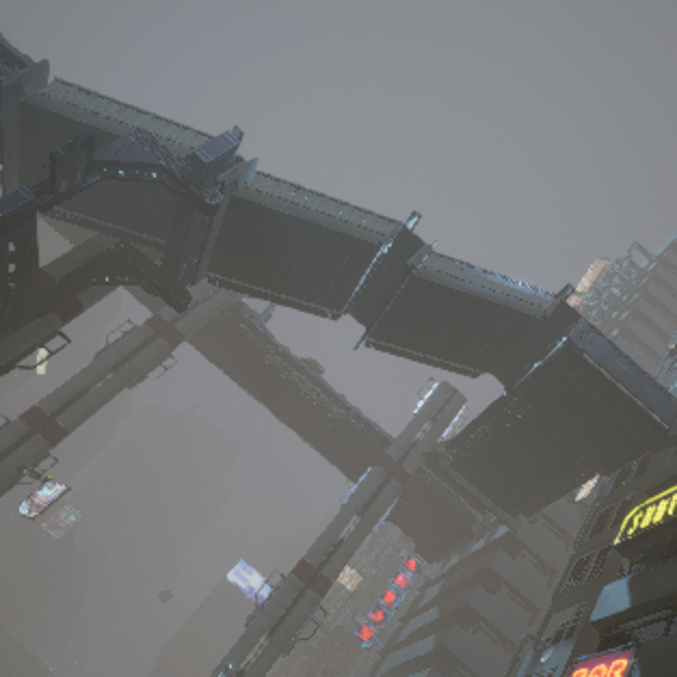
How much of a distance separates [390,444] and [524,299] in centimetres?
1754

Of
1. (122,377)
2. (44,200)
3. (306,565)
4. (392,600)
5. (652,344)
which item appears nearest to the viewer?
(44,200)

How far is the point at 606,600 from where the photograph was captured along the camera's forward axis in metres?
19.6

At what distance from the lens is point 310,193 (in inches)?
1083

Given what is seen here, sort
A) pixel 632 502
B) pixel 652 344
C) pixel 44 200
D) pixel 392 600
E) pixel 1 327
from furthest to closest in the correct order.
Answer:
pixel 652 344
pixel 392 600
pixel 632 502
pixel 1 327
pixel 44 200

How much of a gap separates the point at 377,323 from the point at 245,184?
7.57 metres

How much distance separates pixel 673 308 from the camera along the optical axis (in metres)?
60.7

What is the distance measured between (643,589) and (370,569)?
55397 mm

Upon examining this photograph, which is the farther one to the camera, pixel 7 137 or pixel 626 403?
pixel 626 403

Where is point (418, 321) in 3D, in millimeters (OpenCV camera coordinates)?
(3355, -538, 29239)

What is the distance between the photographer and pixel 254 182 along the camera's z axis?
26750mm

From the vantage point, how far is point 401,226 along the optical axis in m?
27.1

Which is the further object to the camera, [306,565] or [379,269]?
[306,565]

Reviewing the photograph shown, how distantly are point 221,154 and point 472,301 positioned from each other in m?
10.8

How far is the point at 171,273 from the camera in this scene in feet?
93.1

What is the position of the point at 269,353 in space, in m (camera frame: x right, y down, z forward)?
(-4.36, 1.23, 44.98)

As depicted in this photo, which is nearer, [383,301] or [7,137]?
[7,137]

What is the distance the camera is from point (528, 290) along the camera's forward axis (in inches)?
1159

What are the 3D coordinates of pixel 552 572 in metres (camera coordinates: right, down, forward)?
(13.32, 14.47, 40.57)

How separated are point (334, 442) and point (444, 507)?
8.49 meters

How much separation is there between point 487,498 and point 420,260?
15.5 meters

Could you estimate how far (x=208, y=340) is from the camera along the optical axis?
47222 millimetres

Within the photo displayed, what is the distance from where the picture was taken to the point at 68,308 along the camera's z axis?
2689 cm
